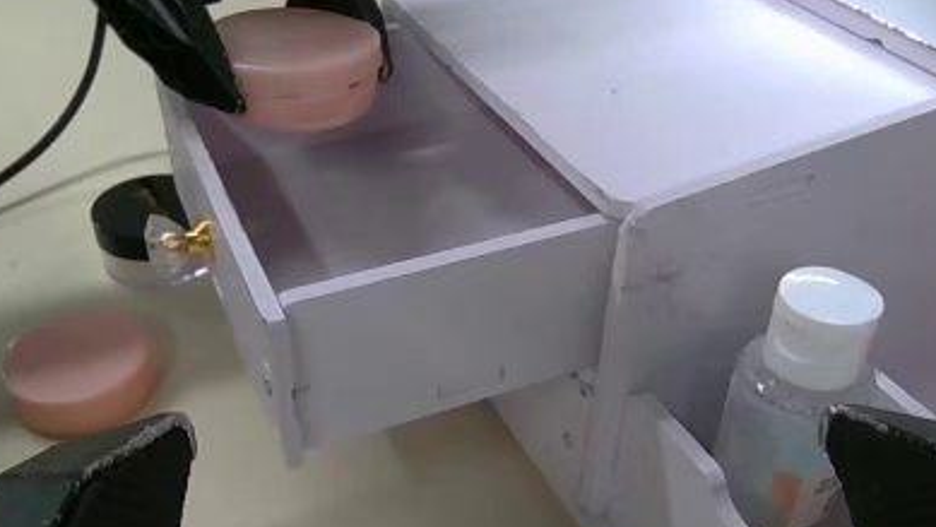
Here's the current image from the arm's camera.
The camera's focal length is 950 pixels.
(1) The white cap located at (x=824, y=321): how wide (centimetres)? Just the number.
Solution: 2.1
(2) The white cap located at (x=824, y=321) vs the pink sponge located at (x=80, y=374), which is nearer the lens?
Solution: white cap
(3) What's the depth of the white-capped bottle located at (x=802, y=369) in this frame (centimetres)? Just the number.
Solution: 20.9
